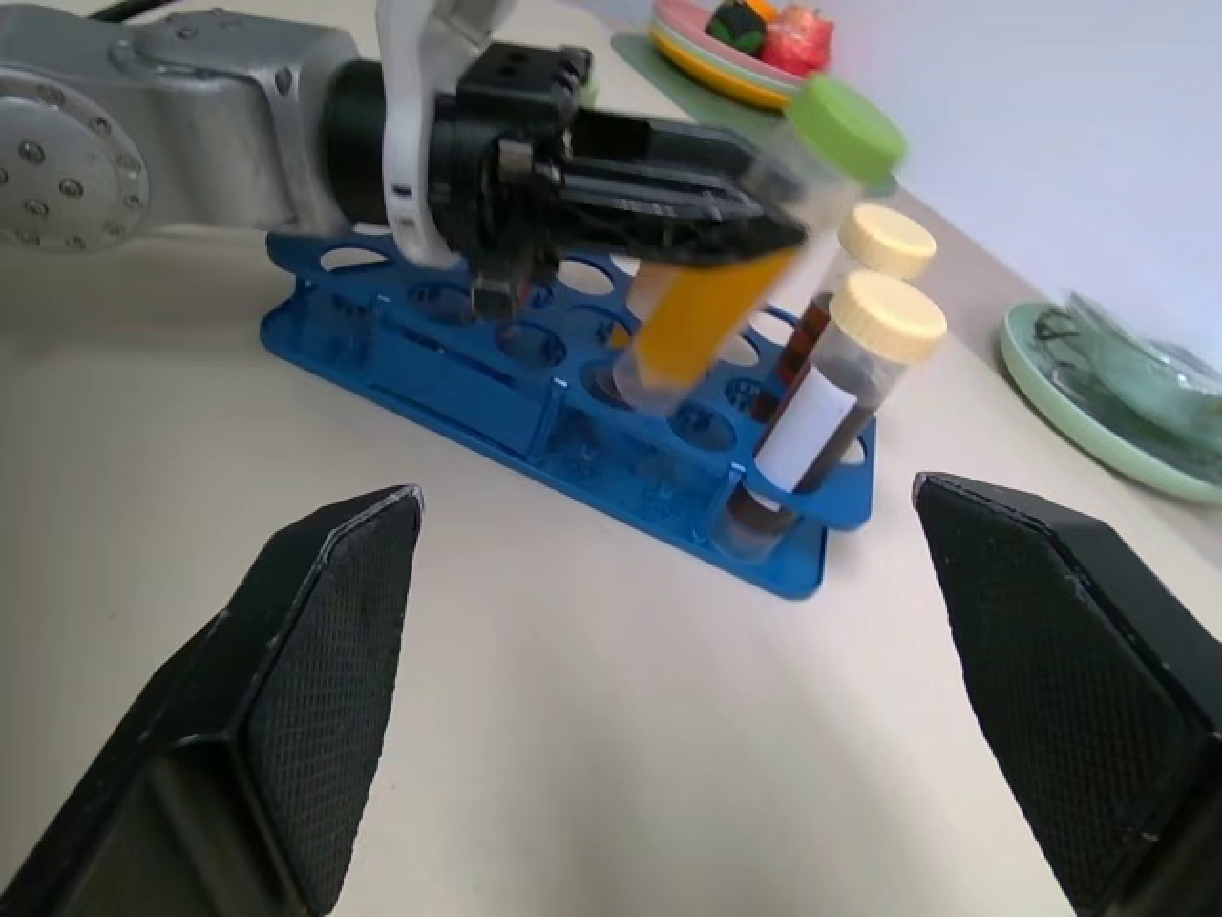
Is the width of the cream cap at (884, 314) above 0.05 metres? (yes/no) no
Quick one: depth of the blue rack? Give it in m. Tell me briefly. Measured from the camera, the blue rack is 0.270 metres away.
